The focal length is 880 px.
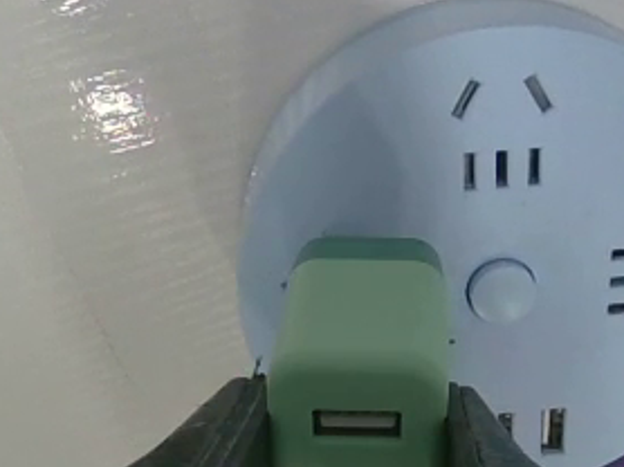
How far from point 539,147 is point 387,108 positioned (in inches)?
1.17

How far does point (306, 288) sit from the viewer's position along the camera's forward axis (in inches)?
5.94

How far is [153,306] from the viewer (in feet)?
0.697

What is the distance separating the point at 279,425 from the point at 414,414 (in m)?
0.020

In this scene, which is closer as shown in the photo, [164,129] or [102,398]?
[164,129]

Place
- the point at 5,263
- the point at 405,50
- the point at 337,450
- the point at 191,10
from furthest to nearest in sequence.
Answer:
the point at 5,263, the point at 191,10, the point at 405,50, the point at 337,450

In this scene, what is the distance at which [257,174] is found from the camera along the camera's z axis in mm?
185

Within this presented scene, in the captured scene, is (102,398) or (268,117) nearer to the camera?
(268,117)

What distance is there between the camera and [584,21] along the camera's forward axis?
172 millimetres

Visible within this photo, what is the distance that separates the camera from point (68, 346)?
217 millimetres

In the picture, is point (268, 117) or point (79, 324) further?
point (79, 324)

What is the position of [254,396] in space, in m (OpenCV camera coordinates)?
(-0.008, 0.025, 0.132)

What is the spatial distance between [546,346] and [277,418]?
7.5 cm

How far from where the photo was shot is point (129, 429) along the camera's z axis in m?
0.226

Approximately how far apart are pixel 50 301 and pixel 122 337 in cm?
1.9

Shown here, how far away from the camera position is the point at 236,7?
0.185m

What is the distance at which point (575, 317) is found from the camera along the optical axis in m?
0.178

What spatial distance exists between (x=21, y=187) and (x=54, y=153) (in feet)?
0.037

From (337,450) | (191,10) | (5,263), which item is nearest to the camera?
(337,450)

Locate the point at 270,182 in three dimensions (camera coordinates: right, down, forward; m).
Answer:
(-0.008, -0.009, 0.169)

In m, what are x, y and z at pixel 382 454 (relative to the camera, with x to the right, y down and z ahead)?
(0.011, 0.033, 0.130)

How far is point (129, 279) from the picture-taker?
21.0 centimetres

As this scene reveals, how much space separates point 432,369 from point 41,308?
0.117 m
